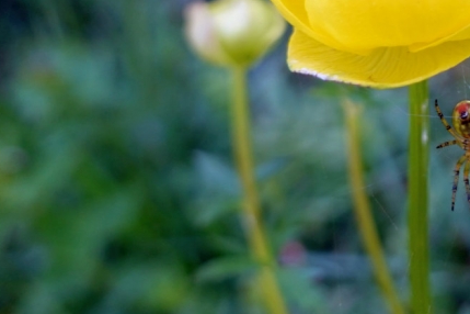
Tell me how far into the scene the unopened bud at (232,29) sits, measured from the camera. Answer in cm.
It's about 16.7 centimeters away.
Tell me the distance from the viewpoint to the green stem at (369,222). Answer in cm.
About 15.1 centimeters.
